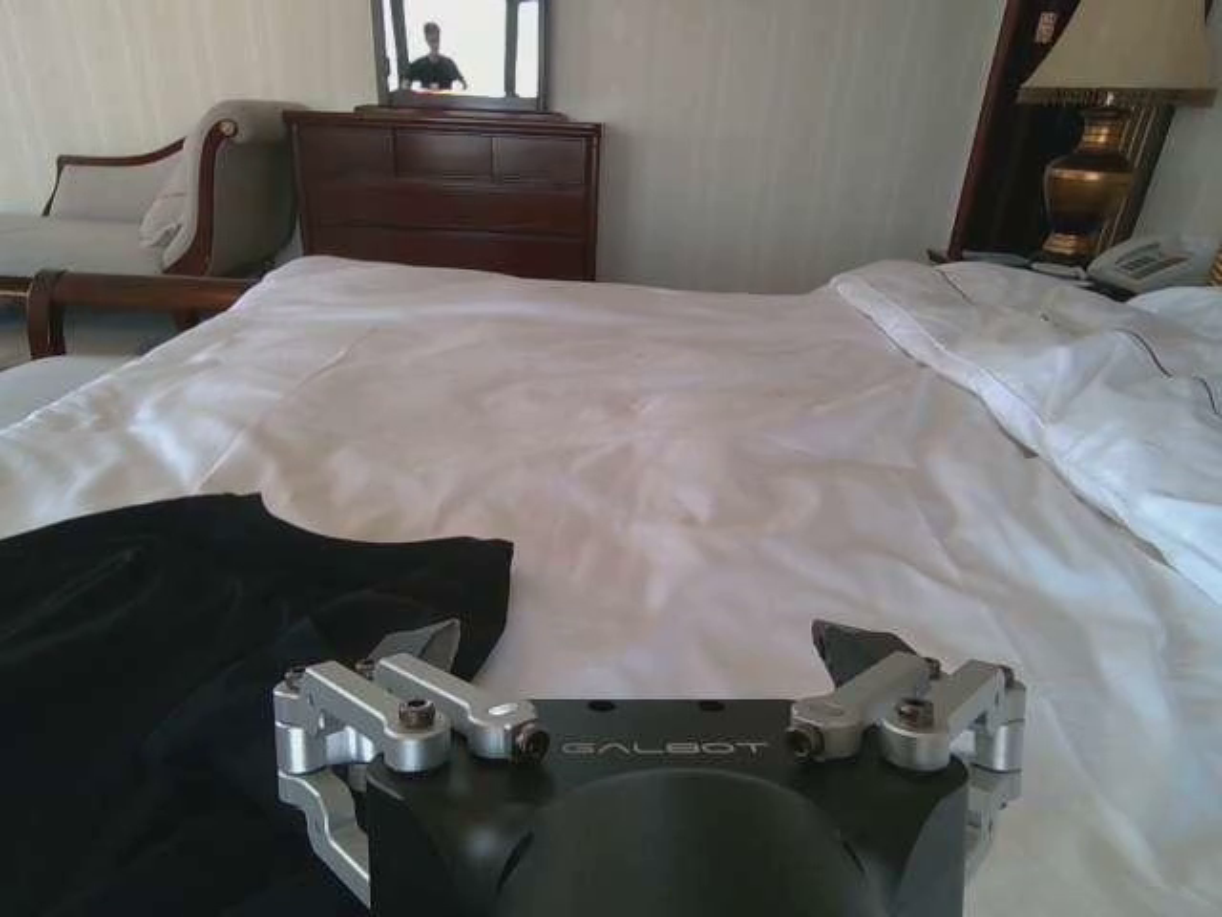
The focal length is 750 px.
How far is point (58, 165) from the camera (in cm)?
319.3
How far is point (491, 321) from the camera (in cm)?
111.9
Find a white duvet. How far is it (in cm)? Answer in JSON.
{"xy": [711, 472], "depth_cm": 69.0}
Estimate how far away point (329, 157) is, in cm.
276.0
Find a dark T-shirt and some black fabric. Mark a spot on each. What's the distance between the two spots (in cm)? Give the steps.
Dark T-shirt: at (434, 75), depth ~ 304.0 cm
Black fabric: at (155, 619), depth ~ 45.2 cm
Difference in the image plane ~ 173.3 cm
Depth difference = 304.0 - 45.2 = 258.8 cm
Straight-line distance = sqrt(difference in the image plane**2 + depth difference**2) = sqrt(173.3**2 + 258.8**2) = 311.5 cm
